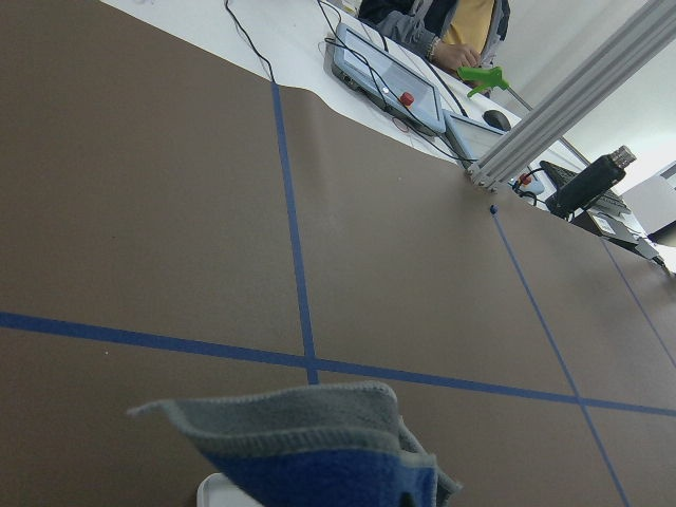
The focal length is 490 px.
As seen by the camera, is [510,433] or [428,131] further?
[428,131]

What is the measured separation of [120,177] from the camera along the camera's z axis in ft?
1.327

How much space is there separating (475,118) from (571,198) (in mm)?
337

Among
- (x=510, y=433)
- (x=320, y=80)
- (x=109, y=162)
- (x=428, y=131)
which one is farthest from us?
(x=428, y=131)

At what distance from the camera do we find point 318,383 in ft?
1.307

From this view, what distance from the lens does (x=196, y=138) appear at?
1.601 ft

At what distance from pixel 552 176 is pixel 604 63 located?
32.73 inches

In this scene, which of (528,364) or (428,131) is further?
(428,131)

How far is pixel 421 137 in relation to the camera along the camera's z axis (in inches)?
42.48

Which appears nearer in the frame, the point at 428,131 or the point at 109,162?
the point at 109,162

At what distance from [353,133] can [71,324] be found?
47.2 cm

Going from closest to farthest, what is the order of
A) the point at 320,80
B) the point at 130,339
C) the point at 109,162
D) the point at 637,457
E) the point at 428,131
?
the point at 130,339 < the point at 109,162 < the point at 637,457 < the point at 320,80 < the point at 428,131

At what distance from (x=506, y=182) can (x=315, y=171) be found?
0.406 meters

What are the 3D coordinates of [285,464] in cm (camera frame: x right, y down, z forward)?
(-1.8, 7.0, 16.6)

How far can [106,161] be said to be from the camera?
1.332 ft

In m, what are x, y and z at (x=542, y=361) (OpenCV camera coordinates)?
(0.259, 0.134, 0.624)

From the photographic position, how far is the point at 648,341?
2.889ft

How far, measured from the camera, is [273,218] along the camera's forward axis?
0.485 metres

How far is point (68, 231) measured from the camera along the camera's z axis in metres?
0.349

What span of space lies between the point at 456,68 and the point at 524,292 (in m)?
1.025

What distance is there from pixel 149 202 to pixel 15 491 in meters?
0.229

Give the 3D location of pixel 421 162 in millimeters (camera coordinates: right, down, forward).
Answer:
(129, -146, 762)

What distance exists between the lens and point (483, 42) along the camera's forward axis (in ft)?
5.575
